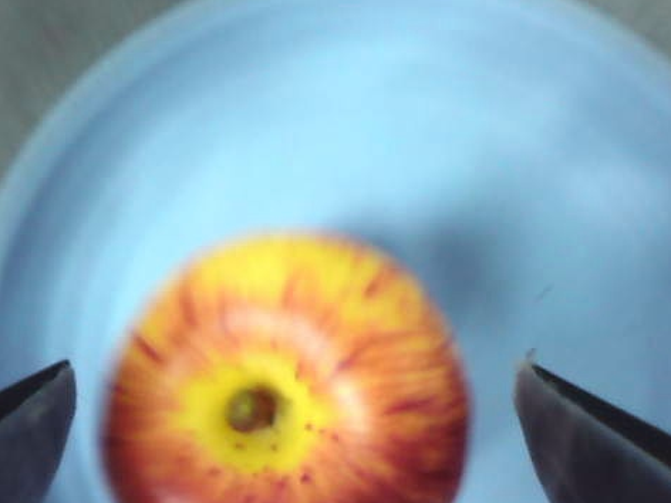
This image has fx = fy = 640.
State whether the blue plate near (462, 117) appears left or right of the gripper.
right
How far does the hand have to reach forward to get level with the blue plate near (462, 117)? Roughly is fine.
about 7 cm
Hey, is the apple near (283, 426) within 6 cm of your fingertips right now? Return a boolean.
true
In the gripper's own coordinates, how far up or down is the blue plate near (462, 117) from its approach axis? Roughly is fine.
up by 4 cm
